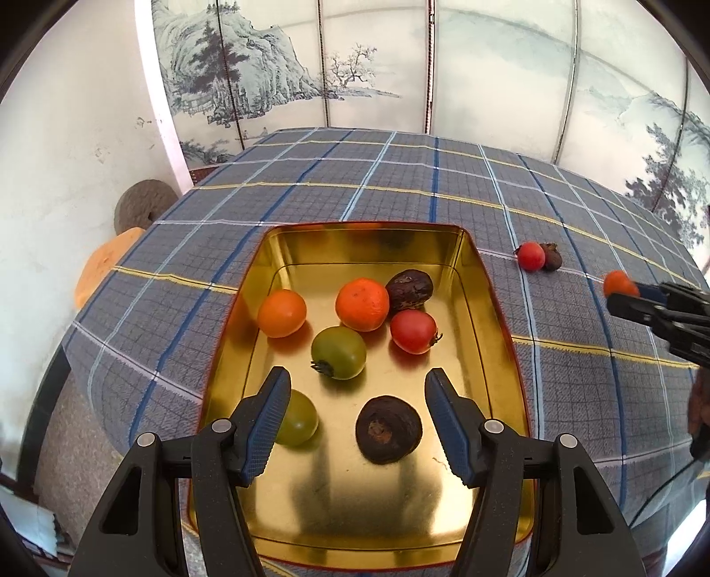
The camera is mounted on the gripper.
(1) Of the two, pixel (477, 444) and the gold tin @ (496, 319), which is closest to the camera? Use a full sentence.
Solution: Comparing pixel (477, 444) and the gold tin @ (496, 319), the smaller distance from the camera belongs to pixel (477, 444).
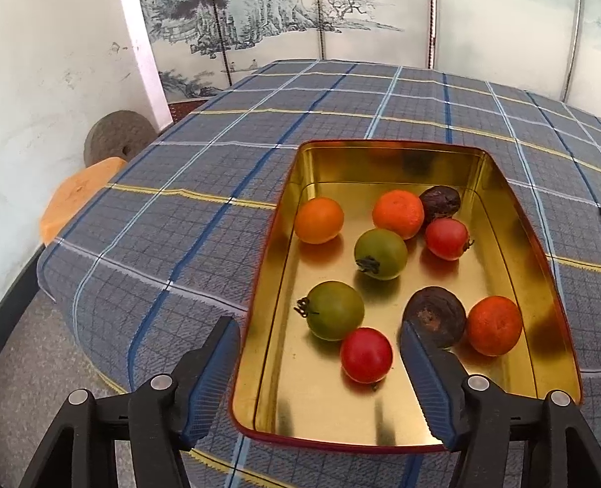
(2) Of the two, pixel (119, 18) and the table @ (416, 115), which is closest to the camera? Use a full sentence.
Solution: Comparing pixel (119, 18) and the table @ (416, 115), the smaller distance from the camera belongs to the table @ (416, 115).
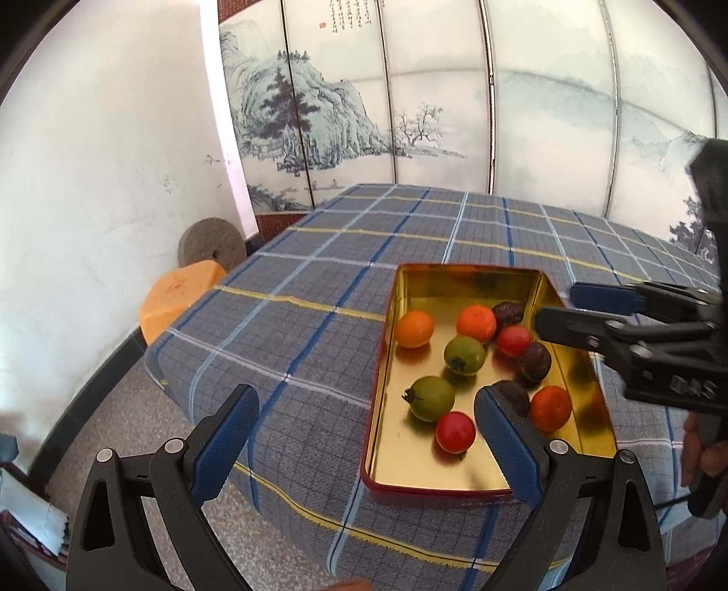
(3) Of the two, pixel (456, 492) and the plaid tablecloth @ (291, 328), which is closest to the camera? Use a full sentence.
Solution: Comparing pixel (456, 492) and the plaid tablecloth @ (291, 328), the smaller distance from the camera belongs to pixel (456, 492).
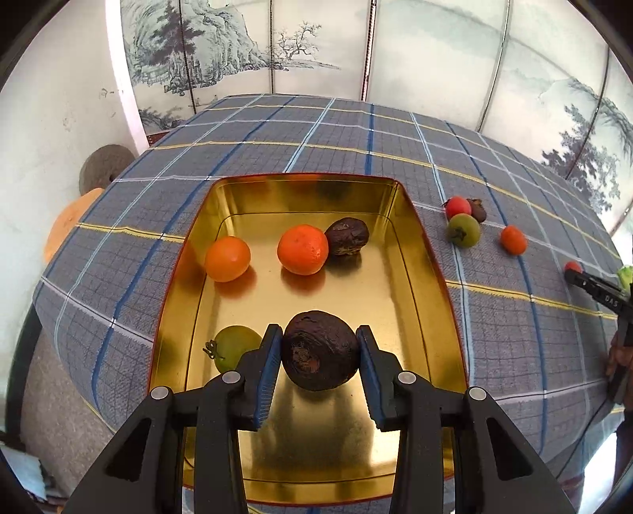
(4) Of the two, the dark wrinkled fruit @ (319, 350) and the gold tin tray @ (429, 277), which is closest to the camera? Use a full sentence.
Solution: Comparing the dark wrinkled fruit @ (319, 350) and the gold tin tray @ (429, 277), the smaller distance from the camera belongs to the dark wrinkled fruit.
